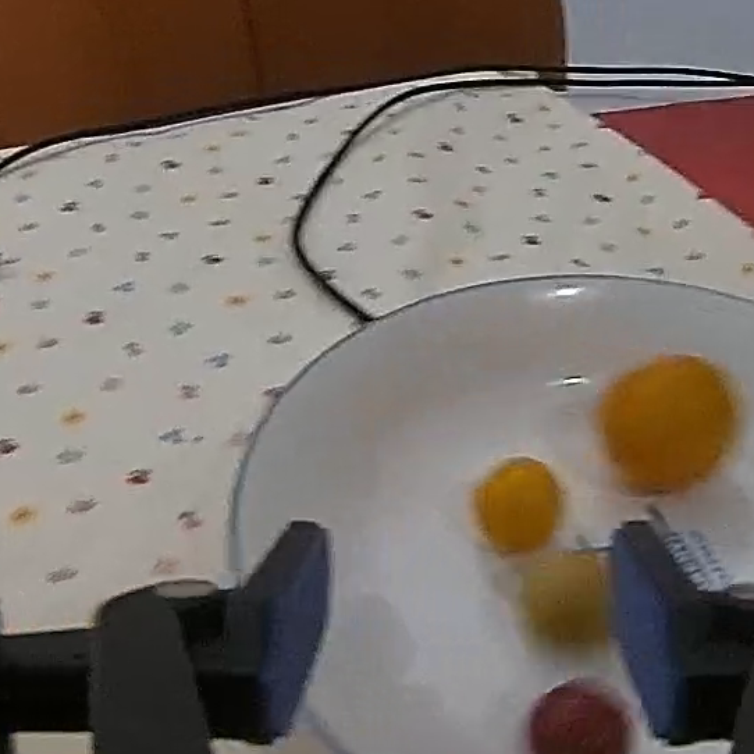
For my lab report, what is the width of the small orange fruit seen at <520, 498>?
A) 24 mm B) 49 mm C) 11 mm
A
Of the dark fruit seen at <582, 731> and the small orange fruit seen at <520, 498>, which sits deeper in the scene?
A) the dark fruit B) the small orange fruit
B
